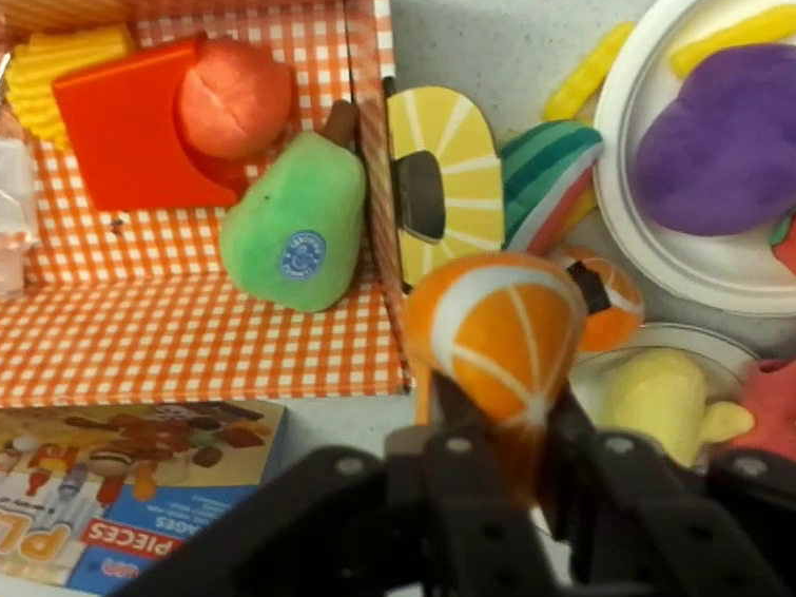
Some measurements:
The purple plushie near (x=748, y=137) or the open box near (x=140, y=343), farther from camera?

open box

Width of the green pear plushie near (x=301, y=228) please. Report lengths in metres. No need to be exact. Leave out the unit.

0.08

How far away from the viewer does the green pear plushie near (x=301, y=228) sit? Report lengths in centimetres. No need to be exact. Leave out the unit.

34

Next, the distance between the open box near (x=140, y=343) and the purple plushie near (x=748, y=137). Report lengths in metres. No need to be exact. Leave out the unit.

0.28

